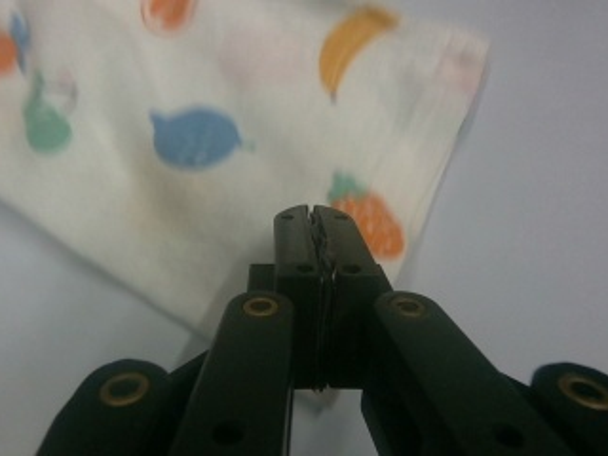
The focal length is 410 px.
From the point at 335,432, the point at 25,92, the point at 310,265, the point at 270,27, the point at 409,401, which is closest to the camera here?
the point at 409,401

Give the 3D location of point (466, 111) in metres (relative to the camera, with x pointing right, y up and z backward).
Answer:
(0.060, 0.044, -0.159)

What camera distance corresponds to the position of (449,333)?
6.8 cm

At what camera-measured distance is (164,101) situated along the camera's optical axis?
142mm

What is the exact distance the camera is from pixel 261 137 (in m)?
0.143

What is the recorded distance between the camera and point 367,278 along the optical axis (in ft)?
0.260

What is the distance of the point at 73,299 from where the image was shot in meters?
0.115

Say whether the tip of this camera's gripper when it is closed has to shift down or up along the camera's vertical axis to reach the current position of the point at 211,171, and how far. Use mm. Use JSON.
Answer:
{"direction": "up", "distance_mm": 26}

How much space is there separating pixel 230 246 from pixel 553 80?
0.144 metres

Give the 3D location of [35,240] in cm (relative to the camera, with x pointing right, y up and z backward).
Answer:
(-8.3, -0.4, -12.1)

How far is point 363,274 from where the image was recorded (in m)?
0.079

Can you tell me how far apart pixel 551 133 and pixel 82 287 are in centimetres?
17.0

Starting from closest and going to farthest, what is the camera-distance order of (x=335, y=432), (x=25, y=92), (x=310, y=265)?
(x=310, y=265), (x=335, y=432), (x=25, y=92)

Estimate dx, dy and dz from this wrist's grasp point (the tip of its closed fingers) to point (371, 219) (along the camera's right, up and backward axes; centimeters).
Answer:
(2.0, 1.0, -1.8)

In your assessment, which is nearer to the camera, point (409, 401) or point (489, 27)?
point (409, 401)

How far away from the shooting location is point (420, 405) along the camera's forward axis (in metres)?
0.056

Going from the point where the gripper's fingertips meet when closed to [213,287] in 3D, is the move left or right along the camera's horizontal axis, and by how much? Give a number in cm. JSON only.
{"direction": "left", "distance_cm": 2.7}

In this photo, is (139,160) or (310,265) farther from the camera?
(139,160)

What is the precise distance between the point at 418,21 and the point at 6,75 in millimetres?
159

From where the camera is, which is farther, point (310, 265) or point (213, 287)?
point (213, 287)

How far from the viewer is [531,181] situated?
5.87 inches

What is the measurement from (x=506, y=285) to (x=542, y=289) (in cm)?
1.1

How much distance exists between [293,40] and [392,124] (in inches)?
2.08

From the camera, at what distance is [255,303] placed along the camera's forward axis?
0.074 metres

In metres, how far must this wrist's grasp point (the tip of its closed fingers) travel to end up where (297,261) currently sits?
0.031

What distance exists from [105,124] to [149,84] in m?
0.023

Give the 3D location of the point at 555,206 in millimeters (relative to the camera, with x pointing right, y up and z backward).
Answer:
(85, 7, -146)
